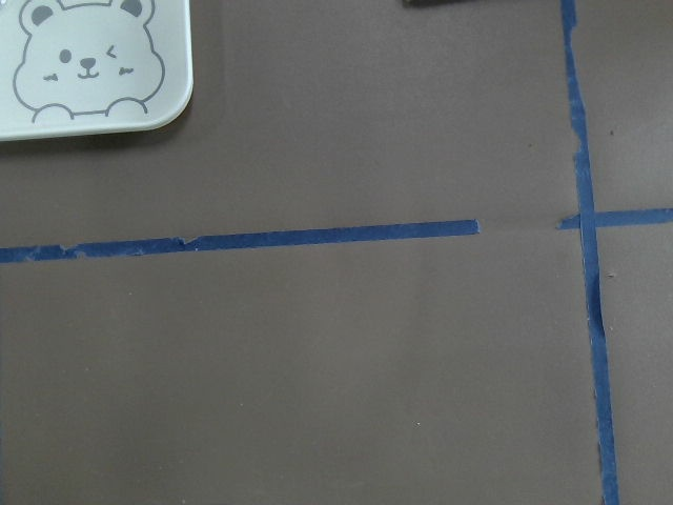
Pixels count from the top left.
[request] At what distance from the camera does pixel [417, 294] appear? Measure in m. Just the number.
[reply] 0.319
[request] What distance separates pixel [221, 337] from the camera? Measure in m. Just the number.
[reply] 0.318
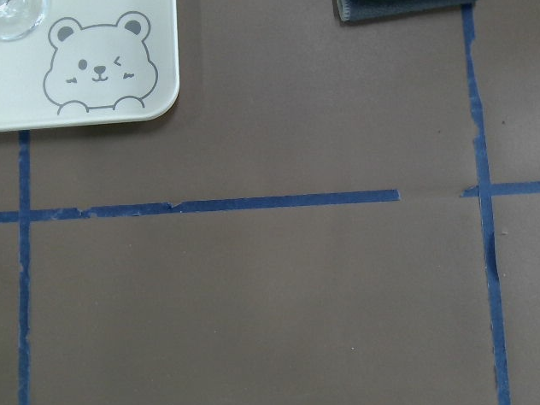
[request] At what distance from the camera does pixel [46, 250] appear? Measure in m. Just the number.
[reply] 0.342
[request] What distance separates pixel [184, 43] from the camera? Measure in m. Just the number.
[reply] 0.355
